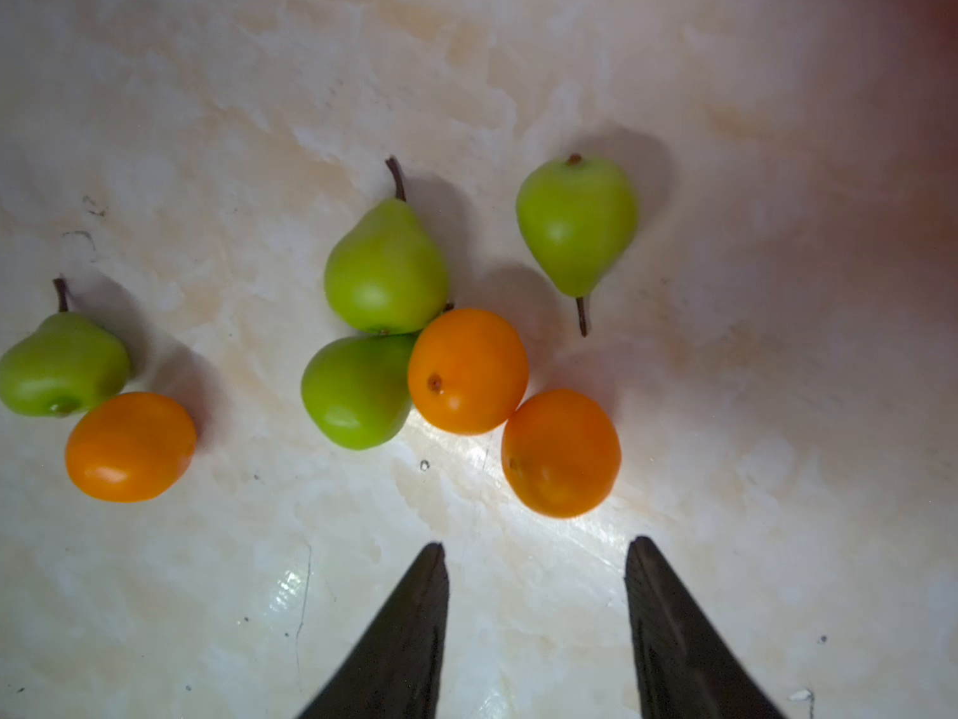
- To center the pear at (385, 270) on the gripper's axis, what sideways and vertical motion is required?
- left: 0.038 m; up: 0.049 m
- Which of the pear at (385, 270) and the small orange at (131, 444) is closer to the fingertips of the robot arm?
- the pear
